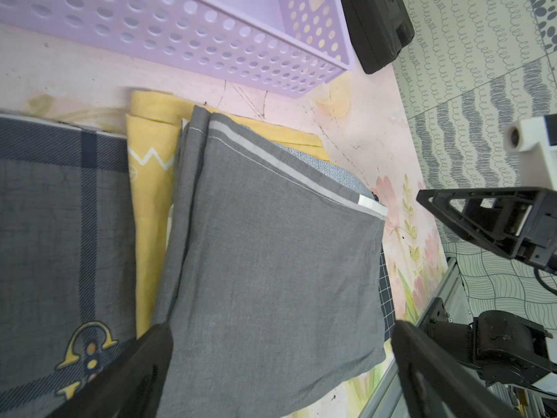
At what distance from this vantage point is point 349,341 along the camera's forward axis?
0.247 m

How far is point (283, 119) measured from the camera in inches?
11.42

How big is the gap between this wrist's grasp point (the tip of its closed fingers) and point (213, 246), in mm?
87

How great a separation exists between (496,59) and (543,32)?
72 millimetres

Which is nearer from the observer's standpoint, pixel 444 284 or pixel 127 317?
pixel 127 317

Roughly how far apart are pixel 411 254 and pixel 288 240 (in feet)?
1.165

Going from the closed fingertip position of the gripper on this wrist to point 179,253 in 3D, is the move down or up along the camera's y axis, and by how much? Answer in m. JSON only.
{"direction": "up", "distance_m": 0.022}

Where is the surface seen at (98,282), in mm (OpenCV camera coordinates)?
(-108, 41, 144)

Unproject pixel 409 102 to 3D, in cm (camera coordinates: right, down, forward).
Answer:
(36.5, -27.8, 64.0)

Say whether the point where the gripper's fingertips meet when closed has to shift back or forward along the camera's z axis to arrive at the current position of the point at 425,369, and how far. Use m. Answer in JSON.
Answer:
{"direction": "back", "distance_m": 0.020}

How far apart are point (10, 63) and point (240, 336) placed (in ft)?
0.720

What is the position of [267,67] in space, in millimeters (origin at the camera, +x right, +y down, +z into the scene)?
(-10, -132, 230)

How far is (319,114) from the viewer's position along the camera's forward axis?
341 mm

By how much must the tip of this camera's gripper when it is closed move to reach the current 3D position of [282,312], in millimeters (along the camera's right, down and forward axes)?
(2, 32, 99)

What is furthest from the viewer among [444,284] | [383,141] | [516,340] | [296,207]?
[444,284]

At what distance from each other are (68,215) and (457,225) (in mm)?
331

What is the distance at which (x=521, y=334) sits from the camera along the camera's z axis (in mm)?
340

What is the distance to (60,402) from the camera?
12.3cm

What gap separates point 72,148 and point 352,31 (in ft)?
1.613

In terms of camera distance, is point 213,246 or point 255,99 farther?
point 255,99

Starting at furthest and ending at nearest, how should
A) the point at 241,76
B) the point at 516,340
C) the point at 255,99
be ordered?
the point at 516,340, the point at 255,99, the point at 241,76

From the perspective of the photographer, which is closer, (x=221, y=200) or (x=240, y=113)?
(x=221, y=200)

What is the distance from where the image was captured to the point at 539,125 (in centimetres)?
21.4

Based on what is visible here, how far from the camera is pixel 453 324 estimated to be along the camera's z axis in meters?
0.408

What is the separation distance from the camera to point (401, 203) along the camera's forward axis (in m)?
0.471

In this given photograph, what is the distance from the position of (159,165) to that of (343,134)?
297 mm

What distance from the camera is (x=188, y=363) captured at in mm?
145
